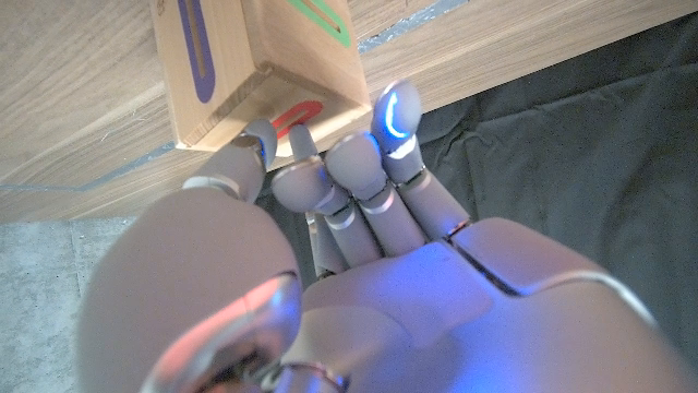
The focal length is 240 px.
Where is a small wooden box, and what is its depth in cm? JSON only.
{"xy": [260, 59], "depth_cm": 9.8}
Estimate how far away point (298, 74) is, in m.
0.11
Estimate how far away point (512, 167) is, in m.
0.46
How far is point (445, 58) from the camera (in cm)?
30.5
